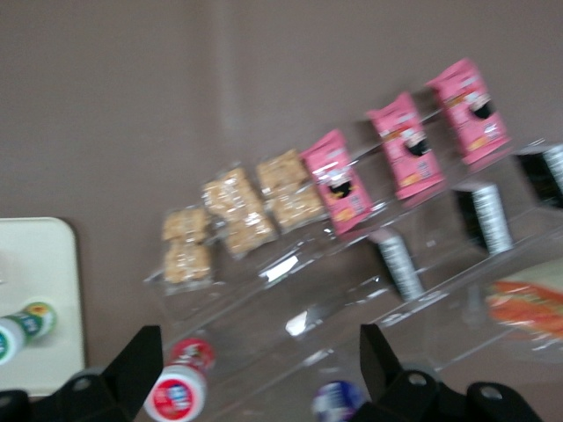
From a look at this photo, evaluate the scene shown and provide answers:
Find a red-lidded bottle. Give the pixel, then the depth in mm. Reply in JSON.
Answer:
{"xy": [179, 391], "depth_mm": 336}

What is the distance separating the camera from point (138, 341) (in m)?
0.12

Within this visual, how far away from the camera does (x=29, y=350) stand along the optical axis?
50.5 centimetres

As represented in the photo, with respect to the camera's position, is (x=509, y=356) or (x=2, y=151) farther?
(x=509, y=356)

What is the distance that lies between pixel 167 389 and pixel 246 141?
323 mm

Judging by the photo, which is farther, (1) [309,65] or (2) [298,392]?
(2) [298,392]

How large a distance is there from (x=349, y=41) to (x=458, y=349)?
1.592 feet

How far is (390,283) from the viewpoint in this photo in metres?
0.38

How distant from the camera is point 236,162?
1.597 ft

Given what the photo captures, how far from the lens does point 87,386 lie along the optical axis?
3.72 inches

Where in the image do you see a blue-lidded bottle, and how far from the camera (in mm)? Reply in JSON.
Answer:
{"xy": [338, 401], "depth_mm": 328}

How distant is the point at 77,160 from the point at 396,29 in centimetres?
49.2

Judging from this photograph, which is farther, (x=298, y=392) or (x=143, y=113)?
(x=298, y=392)

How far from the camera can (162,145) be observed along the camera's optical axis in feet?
1.59

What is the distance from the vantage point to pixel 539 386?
521 millimetres

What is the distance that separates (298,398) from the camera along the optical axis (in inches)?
20.35

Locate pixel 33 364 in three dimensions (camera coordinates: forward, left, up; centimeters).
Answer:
(50.7, 38.0, -23.1)

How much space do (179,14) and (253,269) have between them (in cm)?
37.7

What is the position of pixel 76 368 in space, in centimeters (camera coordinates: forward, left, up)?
(50.7, 31.6, -23.8)
